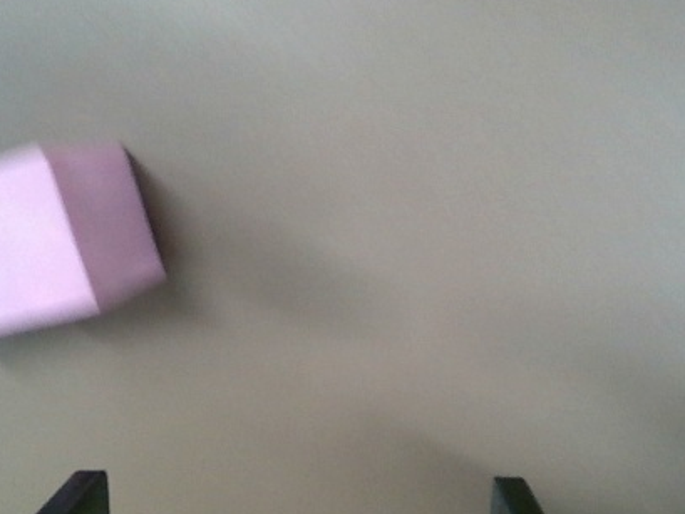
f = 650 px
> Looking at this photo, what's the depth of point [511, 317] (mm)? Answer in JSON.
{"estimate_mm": 281}
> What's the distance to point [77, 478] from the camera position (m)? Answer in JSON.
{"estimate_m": 0.144}
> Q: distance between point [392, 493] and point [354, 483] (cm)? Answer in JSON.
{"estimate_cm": 1.9}
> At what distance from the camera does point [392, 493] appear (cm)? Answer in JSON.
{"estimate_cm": 30.7}
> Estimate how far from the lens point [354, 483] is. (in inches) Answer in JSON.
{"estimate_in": 12.2}
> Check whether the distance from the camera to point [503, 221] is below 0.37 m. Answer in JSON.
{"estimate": true}
